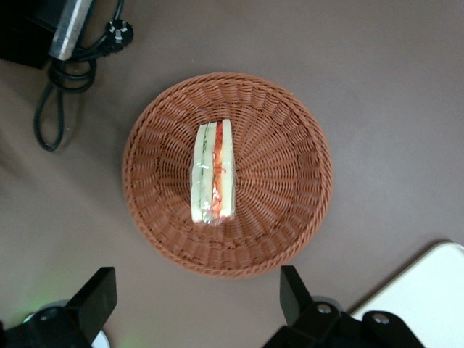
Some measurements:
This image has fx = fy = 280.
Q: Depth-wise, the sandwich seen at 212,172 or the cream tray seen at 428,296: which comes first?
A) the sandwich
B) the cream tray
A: A)
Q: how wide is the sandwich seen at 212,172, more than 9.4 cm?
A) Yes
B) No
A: B)
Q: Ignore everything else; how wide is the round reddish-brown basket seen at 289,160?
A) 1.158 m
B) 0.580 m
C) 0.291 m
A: C)
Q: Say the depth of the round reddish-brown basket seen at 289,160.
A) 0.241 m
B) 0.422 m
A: B)
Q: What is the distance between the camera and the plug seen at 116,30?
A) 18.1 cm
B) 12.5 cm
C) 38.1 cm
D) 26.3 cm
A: C)
